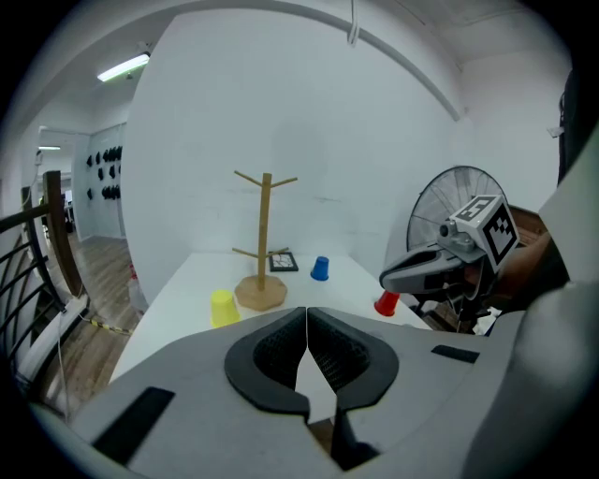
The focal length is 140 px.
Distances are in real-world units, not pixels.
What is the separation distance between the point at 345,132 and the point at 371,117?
0.197 metres

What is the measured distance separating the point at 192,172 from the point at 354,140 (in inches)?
29.09

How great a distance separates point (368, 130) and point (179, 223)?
1.004 metres

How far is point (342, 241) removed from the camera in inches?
29.58

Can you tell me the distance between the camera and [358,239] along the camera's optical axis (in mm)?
779

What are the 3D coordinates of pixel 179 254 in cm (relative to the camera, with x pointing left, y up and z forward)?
(58.3, -7.0, 54.3)

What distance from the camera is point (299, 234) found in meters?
0.673

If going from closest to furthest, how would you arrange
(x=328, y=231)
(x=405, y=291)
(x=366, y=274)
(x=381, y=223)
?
(x=405, y=291)
(x=366, y=274)
(x=328, y=231)
(x=381, y=223)

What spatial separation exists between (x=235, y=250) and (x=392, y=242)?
94.7cm

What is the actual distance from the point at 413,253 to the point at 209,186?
2.222 feet

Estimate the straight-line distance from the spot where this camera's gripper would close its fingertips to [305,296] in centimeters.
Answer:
35.1

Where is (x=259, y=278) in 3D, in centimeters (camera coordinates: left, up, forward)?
(12.5, -11.5, 39.8)

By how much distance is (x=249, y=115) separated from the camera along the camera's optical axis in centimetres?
44.2

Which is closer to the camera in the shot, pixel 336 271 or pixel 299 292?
pixel 299 292

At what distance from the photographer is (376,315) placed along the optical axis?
14.92 inches

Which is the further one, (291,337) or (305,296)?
(305,296)

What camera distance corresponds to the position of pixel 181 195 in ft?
1.554

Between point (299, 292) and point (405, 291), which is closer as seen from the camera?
point (405, 291)

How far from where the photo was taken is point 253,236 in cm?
61.6

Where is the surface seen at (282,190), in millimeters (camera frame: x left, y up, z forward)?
(87, 211, 586)

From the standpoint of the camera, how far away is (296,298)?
1.367 feet

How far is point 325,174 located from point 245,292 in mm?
574

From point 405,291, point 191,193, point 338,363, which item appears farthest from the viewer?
point 191,193

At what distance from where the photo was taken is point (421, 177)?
2.512ft

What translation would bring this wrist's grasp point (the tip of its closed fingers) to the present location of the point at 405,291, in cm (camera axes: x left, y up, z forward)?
(-12.1, -1.2, 3.8)

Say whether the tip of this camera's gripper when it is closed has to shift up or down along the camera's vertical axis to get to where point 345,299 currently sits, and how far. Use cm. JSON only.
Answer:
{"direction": "down", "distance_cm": 14.9}

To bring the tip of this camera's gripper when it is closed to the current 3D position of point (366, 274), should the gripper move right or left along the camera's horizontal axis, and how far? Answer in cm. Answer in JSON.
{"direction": "right", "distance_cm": 28.8}
